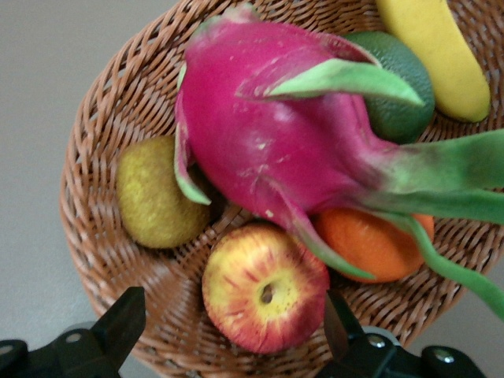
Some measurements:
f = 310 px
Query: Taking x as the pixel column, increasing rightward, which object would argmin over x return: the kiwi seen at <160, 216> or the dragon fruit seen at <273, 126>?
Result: The kiwi
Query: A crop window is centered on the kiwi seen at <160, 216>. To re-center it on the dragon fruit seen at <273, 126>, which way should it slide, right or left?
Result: Right
